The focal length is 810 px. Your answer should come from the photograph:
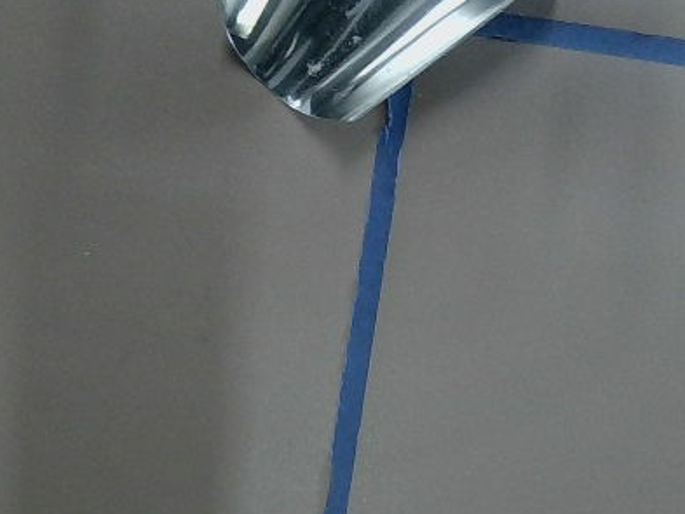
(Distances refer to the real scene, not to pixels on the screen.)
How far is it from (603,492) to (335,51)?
0.676 ft

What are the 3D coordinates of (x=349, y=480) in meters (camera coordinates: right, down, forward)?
(0.003, 0.091, 0.331)

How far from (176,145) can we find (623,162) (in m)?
0.17

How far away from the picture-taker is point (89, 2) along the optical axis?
309 millimetres

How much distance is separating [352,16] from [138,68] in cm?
8.7

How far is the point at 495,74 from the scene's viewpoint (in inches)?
12.16

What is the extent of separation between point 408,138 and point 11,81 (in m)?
0.16

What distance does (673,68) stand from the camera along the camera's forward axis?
0.31 meters

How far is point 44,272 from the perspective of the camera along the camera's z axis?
32.3cm

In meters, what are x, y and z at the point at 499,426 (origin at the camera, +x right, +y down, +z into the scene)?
(0.063, 0.068, 0.327)

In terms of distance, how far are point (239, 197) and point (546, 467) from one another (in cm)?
16.5

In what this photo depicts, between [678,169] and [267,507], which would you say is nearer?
[678,169]

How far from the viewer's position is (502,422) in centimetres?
32.6

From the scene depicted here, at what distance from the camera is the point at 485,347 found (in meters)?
0.32

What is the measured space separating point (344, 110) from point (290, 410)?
12.2cm

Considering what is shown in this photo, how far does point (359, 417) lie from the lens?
0.33m

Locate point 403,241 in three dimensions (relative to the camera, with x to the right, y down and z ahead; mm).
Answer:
(24, -6, 318)

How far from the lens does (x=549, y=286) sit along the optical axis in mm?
319

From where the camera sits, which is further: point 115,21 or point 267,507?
point 267,507

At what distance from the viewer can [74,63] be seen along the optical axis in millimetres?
312
